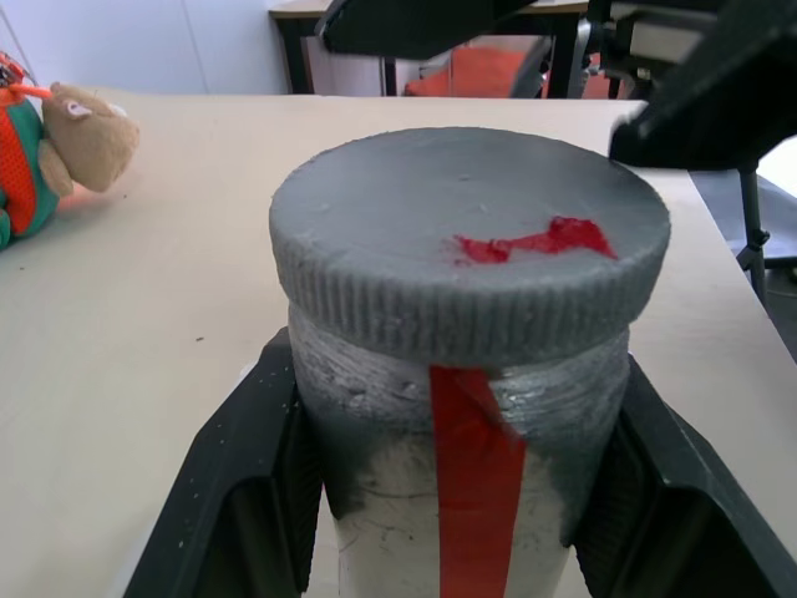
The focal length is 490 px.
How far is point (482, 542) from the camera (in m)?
0.064
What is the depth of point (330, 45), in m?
0.096
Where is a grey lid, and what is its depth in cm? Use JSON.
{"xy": [466, 237], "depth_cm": 5.6}
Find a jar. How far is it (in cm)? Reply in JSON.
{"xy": [372, 523], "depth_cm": 6.8}
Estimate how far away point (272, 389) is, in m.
0.069
